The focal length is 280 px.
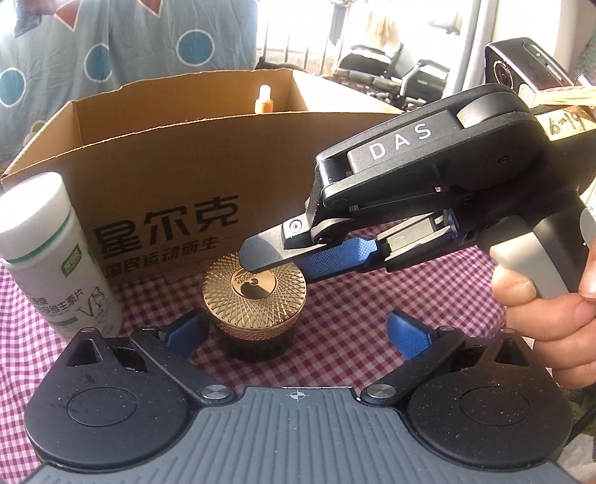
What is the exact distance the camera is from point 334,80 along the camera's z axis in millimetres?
1279

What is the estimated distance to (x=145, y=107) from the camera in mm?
261

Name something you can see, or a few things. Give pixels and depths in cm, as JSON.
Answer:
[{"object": "gold patterned lid", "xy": [254, 293], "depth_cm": 12.6}, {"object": "open cardboard box", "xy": [167, 168], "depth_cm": 13.8}, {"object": "green label", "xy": [71, 260], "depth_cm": 9.9}, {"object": "dropper bottle", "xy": [264, 98], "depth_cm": 26.0}, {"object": "pink checked cloth", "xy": [372, 316], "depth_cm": 19.1}]

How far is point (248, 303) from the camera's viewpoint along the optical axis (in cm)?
12.3

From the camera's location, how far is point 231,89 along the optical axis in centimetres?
30.2

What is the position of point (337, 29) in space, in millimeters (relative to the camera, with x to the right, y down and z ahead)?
(239, -1375, 1380)

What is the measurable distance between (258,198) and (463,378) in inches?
6.30

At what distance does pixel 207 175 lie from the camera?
0.155 metres

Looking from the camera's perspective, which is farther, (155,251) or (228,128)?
(155,251)

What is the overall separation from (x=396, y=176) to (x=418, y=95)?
4.222 ft

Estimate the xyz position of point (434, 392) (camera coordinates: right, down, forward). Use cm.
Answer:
(3.3, 3.6, 5.6)

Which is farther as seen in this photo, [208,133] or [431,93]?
[431,93]

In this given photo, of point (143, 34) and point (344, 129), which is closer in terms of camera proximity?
point (344, 129)

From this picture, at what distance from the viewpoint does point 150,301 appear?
170 mm

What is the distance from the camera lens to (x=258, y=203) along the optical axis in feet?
0.619

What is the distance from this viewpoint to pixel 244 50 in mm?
1207

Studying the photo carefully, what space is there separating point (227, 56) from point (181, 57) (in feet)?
0.808

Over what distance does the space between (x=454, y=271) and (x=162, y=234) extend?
24.7 cm
